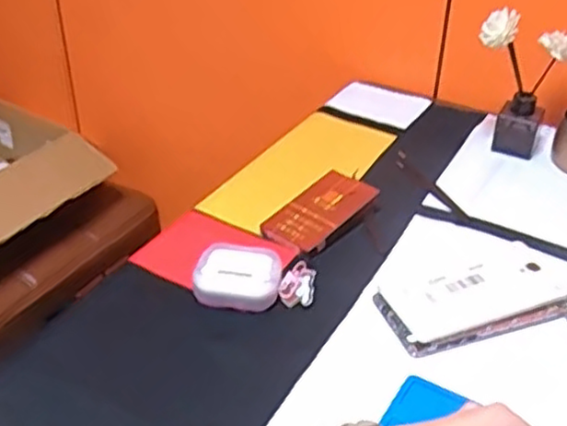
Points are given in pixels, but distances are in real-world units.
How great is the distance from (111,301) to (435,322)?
0.243m

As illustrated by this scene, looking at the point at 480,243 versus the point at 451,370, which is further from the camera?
the point at 480,243

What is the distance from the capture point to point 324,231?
0.602m

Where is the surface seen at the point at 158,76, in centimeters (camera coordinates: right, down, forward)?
(-20.9, -22.8, 119.9)

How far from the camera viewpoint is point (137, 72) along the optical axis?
1193 millimetres

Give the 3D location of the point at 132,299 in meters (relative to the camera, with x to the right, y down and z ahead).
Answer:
(-0.114, 0.065, 0.539)

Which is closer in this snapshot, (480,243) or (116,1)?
(480,243)

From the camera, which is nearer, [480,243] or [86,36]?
[480,243]

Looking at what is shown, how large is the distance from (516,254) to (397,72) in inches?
30.43

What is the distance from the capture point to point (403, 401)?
470 millimetres

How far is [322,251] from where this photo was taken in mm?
602

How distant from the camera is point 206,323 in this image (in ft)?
1.736

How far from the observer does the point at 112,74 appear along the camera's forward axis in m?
1.199

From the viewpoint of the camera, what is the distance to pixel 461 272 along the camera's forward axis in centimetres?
56.1

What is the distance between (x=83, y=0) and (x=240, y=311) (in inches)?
30.33

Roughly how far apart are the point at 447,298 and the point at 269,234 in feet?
0.535

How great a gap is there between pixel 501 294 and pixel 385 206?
15.5 cm

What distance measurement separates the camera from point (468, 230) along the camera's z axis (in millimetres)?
621

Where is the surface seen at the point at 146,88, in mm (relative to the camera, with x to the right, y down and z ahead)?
(-230, -210, 1204)

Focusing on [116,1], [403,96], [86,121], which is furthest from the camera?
[86,121]

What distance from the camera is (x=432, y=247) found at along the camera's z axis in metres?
0.599

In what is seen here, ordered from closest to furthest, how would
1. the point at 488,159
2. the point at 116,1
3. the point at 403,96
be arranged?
the point at 488,159 < the point at 403,96 < the point at 116,1

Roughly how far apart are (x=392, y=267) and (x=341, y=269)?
0.042 m
